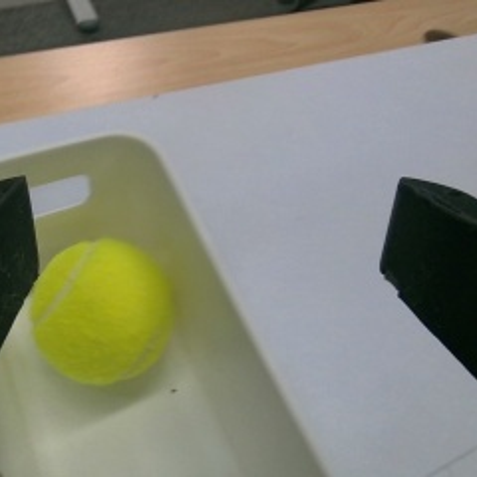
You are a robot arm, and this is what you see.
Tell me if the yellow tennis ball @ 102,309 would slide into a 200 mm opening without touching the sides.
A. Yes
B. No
A
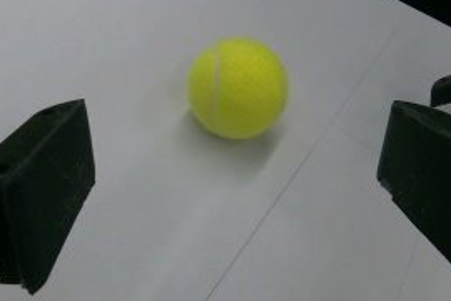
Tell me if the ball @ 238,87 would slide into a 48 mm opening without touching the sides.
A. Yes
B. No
B
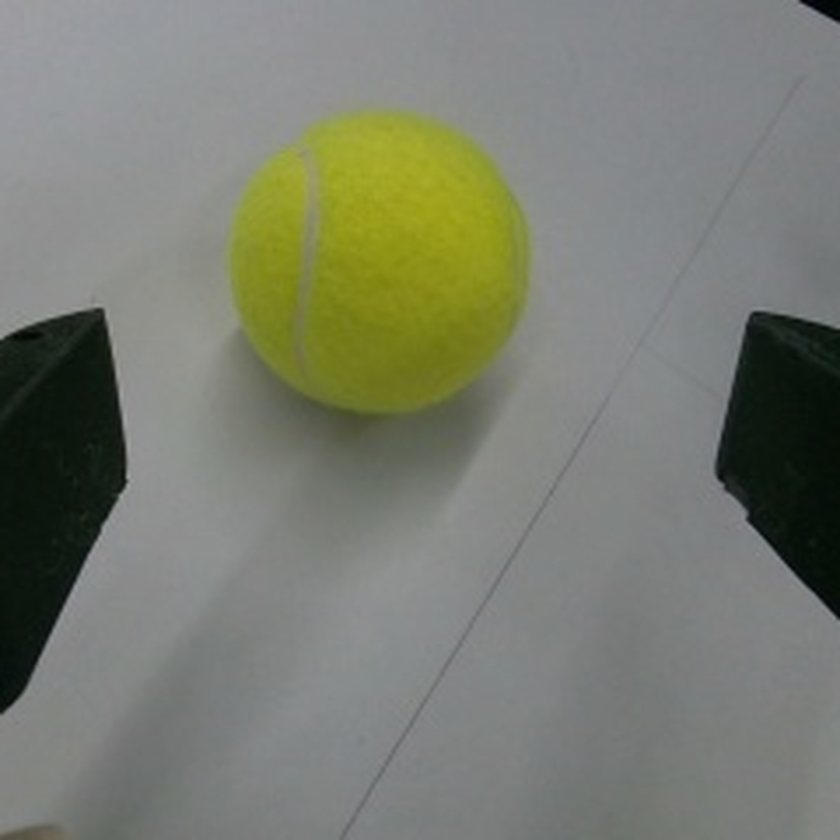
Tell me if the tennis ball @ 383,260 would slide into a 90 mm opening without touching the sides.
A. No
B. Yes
B
